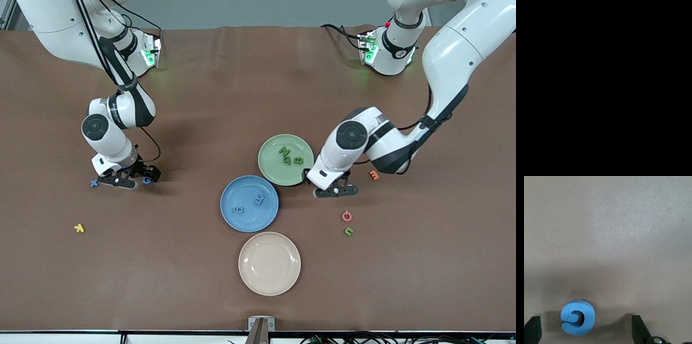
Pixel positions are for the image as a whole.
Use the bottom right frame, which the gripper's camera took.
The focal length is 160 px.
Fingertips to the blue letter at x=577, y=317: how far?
0.019 metres

